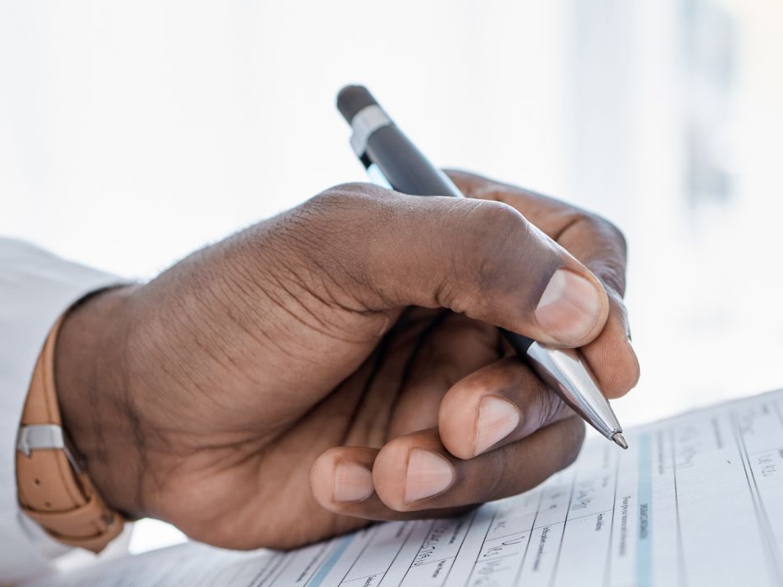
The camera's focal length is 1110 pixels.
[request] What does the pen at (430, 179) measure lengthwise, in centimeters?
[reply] 12.8 cm
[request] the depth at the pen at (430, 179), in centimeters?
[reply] 31.2 cm
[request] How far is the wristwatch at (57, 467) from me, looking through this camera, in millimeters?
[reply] 318 mm
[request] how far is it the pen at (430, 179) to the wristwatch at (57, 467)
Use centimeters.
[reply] 13.5 cm
